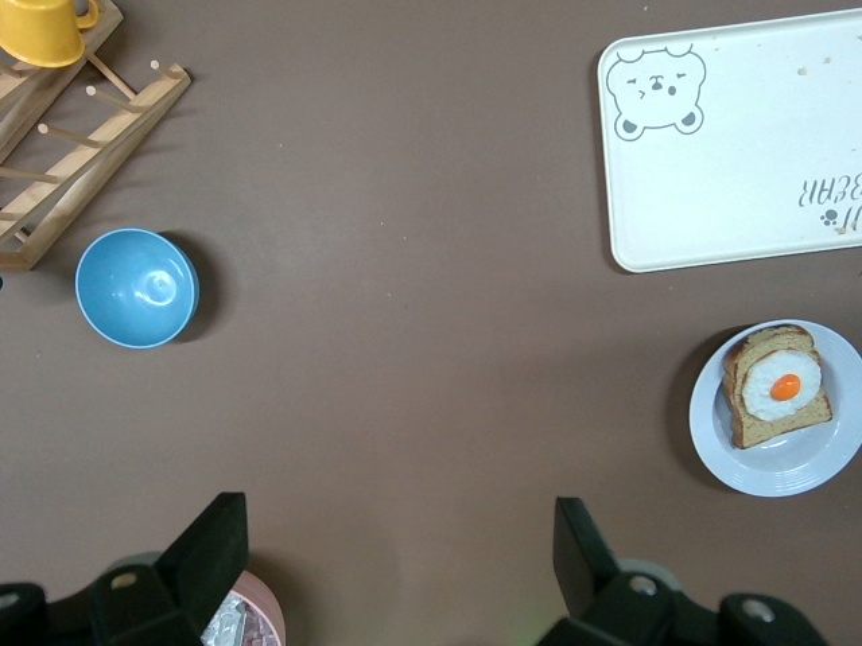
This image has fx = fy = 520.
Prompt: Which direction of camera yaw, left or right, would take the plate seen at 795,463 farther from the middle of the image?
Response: left

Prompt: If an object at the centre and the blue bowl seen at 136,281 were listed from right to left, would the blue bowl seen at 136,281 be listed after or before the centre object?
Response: after

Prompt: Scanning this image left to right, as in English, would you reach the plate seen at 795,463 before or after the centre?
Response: after

